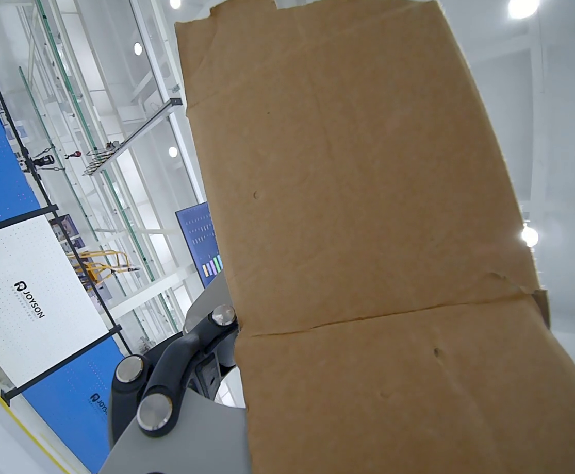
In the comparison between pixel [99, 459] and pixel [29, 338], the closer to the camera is pixel [29, 338].
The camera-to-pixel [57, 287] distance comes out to 2.00 meters.
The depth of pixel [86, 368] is 2.15 meters.
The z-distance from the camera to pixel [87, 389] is 2.15 meters.
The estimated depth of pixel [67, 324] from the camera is 2.04 meters.
